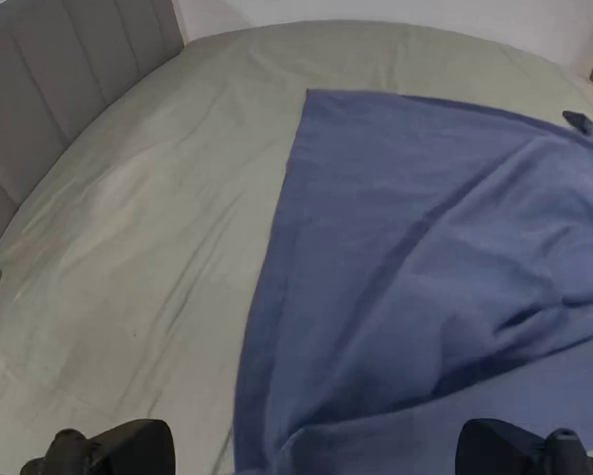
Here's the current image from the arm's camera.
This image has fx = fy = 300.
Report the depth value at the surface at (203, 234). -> 23.8 cm
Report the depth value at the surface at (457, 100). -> 36.3 cm
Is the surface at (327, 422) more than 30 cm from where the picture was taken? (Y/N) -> N
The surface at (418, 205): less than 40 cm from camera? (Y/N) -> Y
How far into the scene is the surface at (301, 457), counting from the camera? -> 11.7 cm
